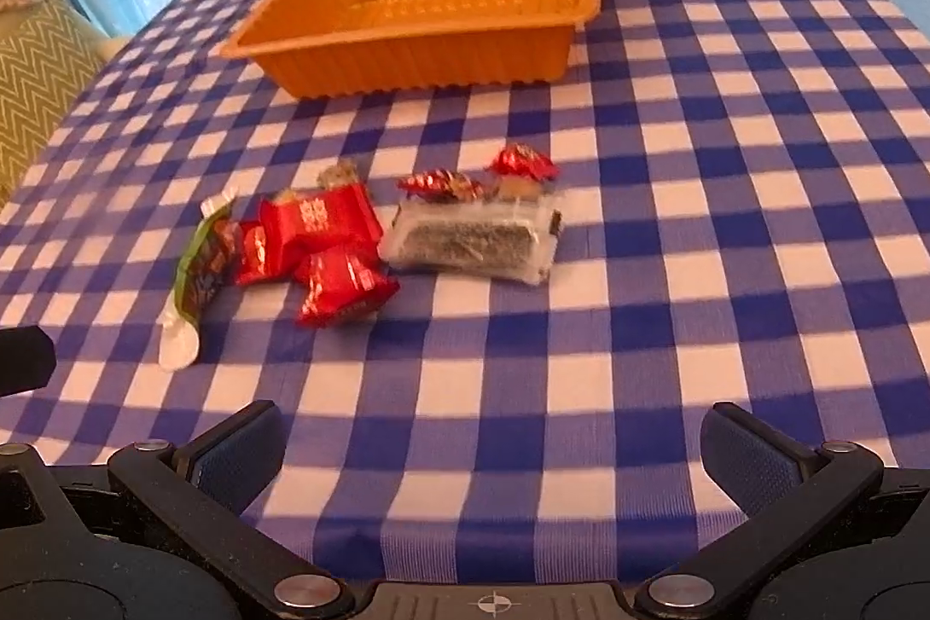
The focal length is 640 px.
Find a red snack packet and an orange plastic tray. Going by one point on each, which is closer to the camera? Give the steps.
Red snack packet: pixel (345, 281), depth ≈ 28.5 cm
Orange plastic tray: pixel (468, 0), depth ≈ 53.5 cm
Depths: 28.5 < 53.5
Answer: red snack packet
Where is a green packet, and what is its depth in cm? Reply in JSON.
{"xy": [203, 269], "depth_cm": 32.7}
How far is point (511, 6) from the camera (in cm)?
51.6
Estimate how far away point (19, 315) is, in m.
0.362
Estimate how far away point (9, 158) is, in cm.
104.4
